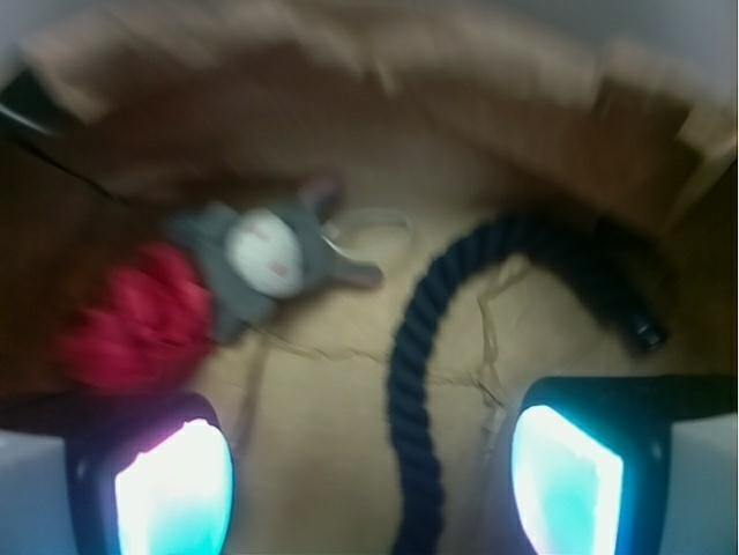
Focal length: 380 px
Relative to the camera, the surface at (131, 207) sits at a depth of 8 inches.
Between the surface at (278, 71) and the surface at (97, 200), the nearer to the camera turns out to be the surface at (278, 71).
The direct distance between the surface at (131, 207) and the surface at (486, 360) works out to 7 inches.
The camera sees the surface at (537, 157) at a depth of 5 inches.
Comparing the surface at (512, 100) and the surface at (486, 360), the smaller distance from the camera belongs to the surface at (512, 100).
